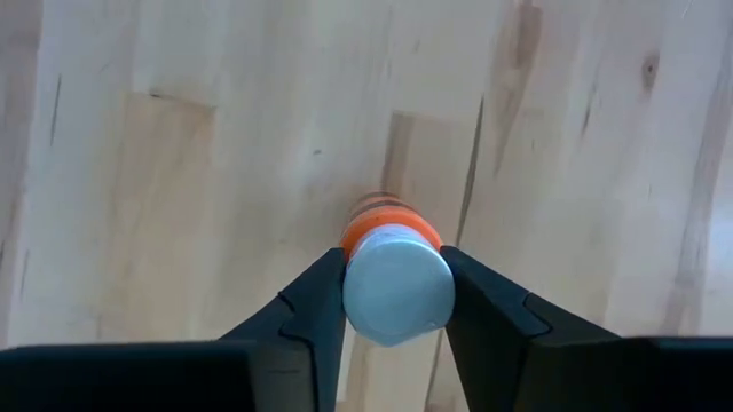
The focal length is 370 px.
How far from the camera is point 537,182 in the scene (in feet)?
0.64

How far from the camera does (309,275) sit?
0.09 m

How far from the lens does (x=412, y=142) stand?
0.19 metres

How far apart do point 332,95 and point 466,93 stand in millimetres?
68

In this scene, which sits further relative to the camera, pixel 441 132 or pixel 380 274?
pixel 441 132

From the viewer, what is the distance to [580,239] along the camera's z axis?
19.6 cm

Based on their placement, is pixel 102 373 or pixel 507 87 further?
pixel 507 87

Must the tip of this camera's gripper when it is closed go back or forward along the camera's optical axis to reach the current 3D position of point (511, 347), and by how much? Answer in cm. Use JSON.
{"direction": "back", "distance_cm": 4.5}

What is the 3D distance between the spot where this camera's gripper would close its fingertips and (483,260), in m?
0.10

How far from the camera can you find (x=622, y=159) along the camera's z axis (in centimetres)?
19.4

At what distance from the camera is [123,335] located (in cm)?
19.4

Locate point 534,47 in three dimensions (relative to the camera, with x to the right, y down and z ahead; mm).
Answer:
(87, -80, 189)

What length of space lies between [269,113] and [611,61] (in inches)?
6.98

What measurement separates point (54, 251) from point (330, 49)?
0.573ft

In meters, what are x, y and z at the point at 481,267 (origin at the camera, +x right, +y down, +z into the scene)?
(0.029, 0.015, 0.091)

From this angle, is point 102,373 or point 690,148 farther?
point 690,148

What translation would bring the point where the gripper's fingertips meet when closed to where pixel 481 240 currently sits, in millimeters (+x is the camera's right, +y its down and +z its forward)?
(51, 1, 86)

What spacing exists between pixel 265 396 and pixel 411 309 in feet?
0.18

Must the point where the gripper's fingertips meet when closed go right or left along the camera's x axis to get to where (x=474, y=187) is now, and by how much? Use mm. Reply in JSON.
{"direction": "right", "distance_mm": 47}

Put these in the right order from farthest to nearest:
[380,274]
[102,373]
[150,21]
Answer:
[150,21] > [380,274] > [102,373]

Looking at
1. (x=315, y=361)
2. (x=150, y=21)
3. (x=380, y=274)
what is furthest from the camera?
(x=150, y=21)

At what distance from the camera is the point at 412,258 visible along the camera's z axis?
91mm

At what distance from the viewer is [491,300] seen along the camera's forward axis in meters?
0.07

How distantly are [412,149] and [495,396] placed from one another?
136 millimetres

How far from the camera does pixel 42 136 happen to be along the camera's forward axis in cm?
18.6

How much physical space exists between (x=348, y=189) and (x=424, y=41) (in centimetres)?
8.4

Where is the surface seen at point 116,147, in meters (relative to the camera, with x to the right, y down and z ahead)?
(-0.125, -0.029, 0.187)
